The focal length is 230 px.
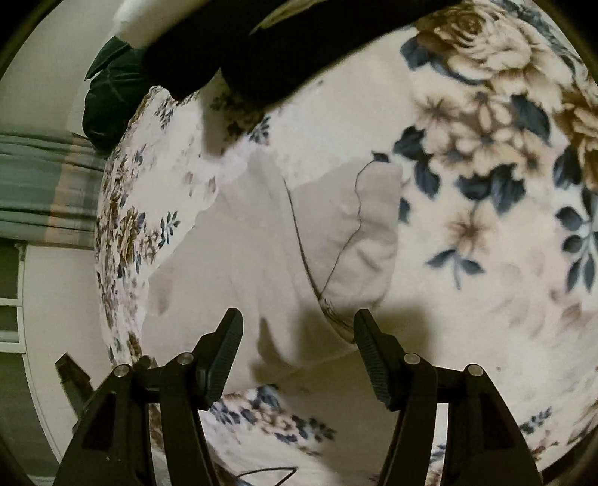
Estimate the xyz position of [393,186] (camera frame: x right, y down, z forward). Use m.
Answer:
(0.077, -0.054, 0.166)

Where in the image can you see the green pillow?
(108,100)

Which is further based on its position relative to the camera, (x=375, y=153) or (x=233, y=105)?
(x=233, y=105)

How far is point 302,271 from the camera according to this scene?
207 millimetres

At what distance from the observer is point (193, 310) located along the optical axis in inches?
11.12

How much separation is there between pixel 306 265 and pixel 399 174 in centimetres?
11.3

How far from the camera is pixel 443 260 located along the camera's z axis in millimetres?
143

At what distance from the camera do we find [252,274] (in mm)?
240

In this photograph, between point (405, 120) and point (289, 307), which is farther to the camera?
point (289, 307)

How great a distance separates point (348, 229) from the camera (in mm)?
186

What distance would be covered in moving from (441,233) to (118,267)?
764 mm

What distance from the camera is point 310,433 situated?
7.59 inches

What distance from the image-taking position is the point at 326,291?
194 mm

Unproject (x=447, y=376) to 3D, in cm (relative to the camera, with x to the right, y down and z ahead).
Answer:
(5.6, 4.6, 6.3)

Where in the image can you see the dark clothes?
(262,48)

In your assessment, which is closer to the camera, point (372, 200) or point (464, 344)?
point (464, 344)

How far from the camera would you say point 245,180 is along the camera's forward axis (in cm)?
25.6

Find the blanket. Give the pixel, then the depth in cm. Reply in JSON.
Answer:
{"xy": [467, 224], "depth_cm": 13.3}

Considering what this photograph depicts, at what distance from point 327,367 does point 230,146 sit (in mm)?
290

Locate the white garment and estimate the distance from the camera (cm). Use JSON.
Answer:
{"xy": [262, 243], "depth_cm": 23.6}

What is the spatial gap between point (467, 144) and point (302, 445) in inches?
13.36
